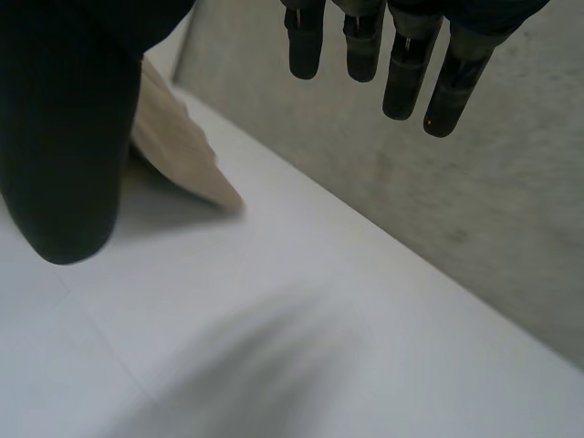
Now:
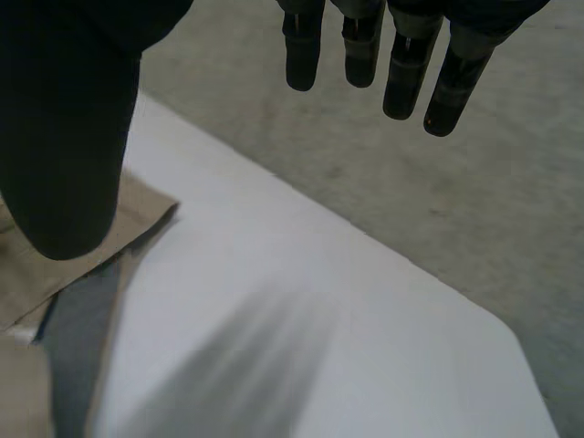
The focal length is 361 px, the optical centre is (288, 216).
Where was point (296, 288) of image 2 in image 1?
[436, 394]
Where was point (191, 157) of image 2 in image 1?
[303, 210]
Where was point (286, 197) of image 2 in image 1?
[403, 261]
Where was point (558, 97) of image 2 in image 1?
out of view
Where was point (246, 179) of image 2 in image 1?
[360, 237]
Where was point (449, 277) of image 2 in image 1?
out of view
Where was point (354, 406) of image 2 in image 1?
out of view
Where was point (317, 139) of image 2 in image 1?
[441, 196]
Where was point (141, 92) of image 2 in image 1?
[252, 137]
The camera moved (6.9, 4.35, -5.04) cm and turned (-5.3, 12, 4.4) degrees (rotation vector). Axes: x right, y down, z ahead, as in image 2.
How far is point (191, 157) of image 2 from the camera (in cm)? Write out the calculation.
Match in image 1: (303, 210)
Lens distortion: small
Without the rotation = (303, 210) rotated by (5.3, -12, -4.4) degrees = (225, 178)
Shift in x = 225 - 191 = 34 px
Pixels from centre = 225 - 288 = -63 px
Depth = (focal length * move right - pixels from centre * move ahead) / shift = (361 * 6.9 - (-63) * (-5.04)) / 34 = (2490.9 - 317.52) / 34 = 2173.38 / 34 = 63.9 cm
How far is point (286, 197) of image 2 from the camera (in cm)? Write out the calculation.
Match in image 1: (403, 261)
Lens distortion: small
Without the rotation = (403, 261) rotated by (5.3, -12, -4.4) degrees = (325, 220)
Shift in x = 325 - 286 = 39 px
Pixels from centre = 325 - 288 = 37 px
Depth = (focal length * move right - pixels from centre * move ahead) / shift = (361 * 6.9 - 37 * (-5.04)) / 39 = (2490.9 - (-186.48)) / 39 = 2677.38 / 39 = 68.7 cm
